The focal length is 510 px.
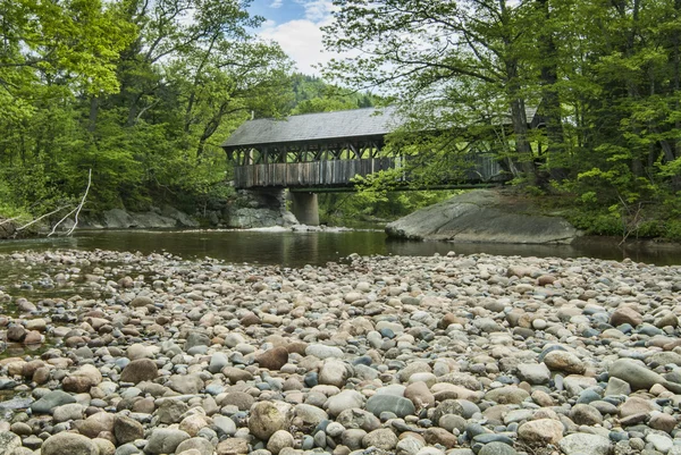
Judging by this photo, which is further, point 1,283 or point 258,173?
point 258,173

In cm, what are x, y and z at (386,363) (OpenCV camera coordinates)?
(27, 79, 297)

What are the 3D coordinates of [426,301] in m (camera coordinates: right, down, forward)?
(0.75, 0.65, 4.47)

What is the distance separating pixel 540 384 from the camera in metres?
2.55

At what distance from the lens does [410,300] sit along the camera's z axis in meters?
4.56

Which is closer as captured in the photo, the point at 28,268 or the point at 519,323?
the point at 519,323

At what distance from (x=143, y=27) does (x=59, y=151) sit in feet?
23.5

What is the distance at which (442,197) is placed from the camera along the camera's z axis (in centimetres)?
3578

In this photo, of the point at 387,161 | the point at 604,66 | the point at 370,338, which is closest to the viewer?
the point at 370,338

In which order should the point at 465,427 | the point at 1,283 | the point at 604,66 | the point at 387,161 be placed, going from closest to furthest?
1. the point at 465,427
2. the point at 1,283
3. the point at 604,66
4. the point at 387,161

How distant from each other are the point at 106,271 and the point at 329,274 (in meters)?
3.11

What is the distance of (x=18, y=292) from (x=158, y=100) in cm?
2047

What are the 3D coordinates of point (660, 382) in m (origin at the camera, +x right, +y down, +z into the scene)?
(1.48, 0.72, 2.36)

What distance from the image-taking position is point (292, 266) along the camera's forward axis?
8.33 meters

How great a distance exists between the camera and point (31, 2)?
26.8 feet

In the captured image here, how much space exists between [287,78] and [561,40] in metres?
17.6

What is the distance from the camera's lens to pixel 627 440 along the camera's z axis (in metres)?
1.85

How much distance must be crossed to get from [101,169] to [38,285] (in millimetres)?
16232

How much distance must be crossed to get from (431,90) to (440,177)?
2922 mm

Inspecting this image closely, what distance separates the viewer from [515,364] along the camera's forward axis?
2750mm

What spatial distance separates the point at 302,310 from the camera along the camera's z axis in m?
4.34

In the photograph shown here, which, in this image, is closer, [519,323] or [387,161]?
[519,323]

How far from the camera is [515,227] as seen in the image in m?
13.0
